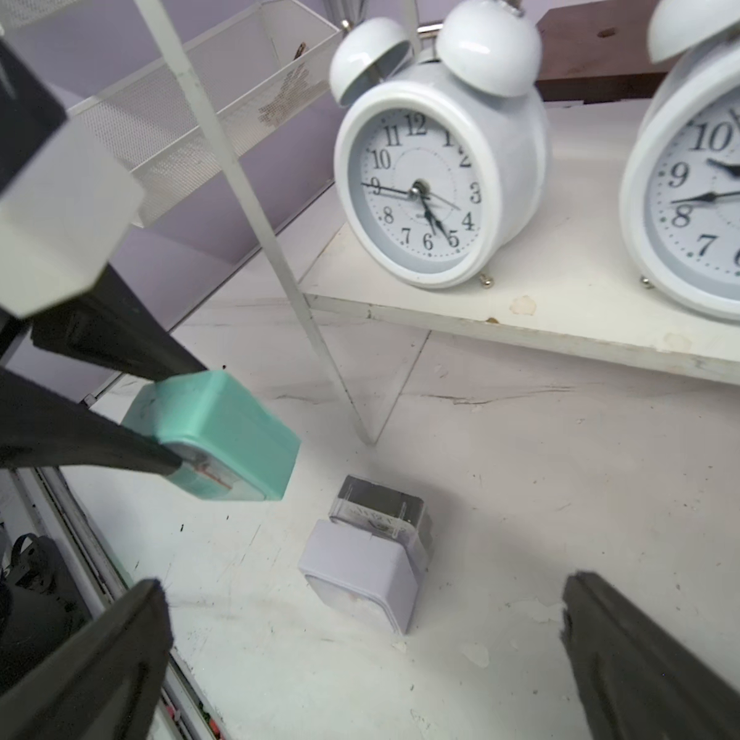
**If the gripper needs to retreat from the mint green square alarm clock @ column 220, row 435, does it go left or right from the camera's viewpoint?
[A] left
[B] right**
B

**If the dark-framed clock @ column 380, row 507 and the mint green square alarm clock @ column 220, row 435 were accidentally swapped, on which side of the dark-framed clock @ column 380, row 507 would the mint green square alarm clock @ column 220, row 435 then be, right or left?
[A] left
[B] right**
B

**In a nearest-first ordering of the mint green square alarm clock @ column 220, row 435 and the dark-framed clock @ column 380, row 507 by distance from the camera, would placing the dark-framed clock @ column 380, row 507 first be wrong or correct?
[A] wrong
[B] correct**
A

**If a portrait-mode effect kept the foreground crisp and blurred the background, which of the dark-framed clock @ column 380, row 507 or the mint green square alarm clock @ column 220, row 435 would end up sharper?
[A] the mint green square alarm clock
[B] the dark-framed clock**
A

